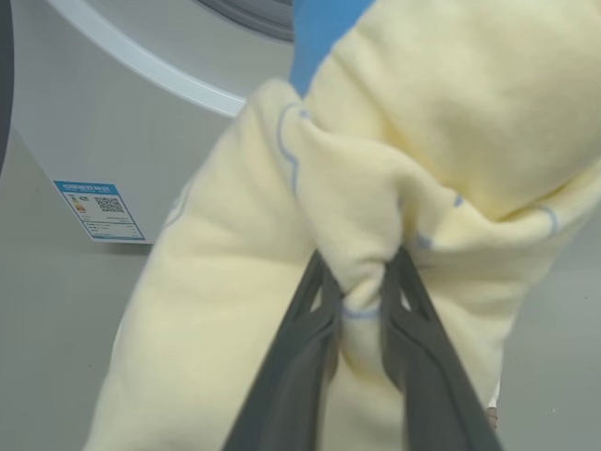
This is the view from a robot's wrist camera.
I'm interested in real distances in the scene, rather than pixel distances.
Query: How far is it from the spot at (29, 405) over to the spot at (193, 94)? Answer in a sentence.
Result: Measured point to point, the spot at (29, 405) and the spot at (193, 94) are 35.7 cm apart.
Query: Is the spot at (29, 405) nearer the camera than the spot at (97, 117) is? True or false?
Result: False.
Query: If you stretched a string from the spot at (97, 117) straight to the spot at (102, 321), how long would it be? Answer in a sentence.
Result: The Euclidean distance from the spot at (97, 117) to the spot at (102, 321) measures 24.7 cm.
Query: In terms of distance to the camera, which is greater: the spot at (193, 94) or the spot at (110, 152)? Answer in a sentence.
Result: Of the two, the spot at (193, 94) and the spot at (110, 152), the farther is the spot at (110, 152).
Query: How far is the spot at (16, 210) from the spot at (110, 152)? Answer in a sentence.
Result: From the spot at (16, 210) to the spot at (110, 152) it is 29.4 cm.
